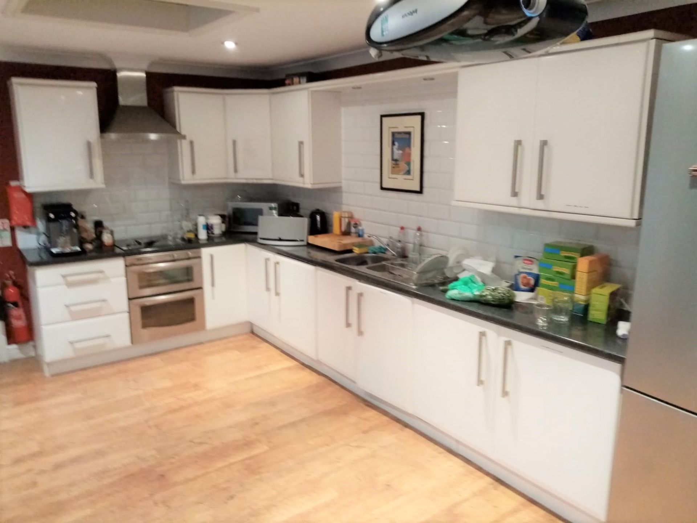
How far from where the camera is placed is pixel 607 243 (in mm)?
2668

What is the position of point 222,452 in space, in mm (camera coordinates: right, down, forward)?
(-702, 1063, 3006)

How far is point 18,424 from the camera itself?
3.31m

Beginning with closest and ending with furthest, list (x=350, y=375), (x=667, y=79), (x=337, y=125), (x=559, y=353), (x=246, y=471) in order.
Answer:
(x=667, y=79) → (x=559, y=353) → (x=246, y=471) → (x=350, y=375) → (x=337, y=125)

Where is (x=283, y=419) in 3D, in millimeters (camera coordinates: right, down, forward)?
(-405, 980, 3355)

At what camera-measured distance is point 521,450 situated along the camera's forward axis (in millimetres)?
2559

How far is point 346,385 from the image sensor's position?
3762 mm

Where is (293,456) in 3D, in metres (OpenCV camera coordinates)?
(-0.30, 1.07, 2.96)

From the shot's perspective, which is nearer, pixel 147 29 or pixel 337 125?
pixel 147 29

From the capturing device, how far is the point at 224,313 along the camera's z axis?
15.3 ft

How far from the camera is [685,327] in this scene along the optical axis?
189 cm

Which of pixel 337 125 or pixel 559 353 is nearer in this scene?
pixel 559 353

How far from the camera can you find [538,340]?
7.89 feet

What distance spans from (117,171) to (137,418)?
2.17 m

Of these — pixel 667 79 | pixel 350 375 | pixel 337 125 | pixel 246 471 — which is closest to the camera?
pixel 667 79

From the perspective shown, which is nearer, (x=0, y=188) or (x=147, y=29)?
(x=147, y=29)

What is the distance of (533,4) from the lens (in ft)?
3.47

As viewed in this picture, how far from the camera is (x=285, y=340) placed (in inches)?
170

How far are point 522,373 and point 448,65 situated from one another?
168 centimetres

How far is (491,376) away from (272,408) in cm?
152

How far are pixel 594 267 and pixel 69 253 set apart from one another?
138 inches

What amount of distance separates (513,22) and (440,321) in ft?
6.44

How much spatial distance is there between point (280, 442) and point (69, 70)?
3257mm
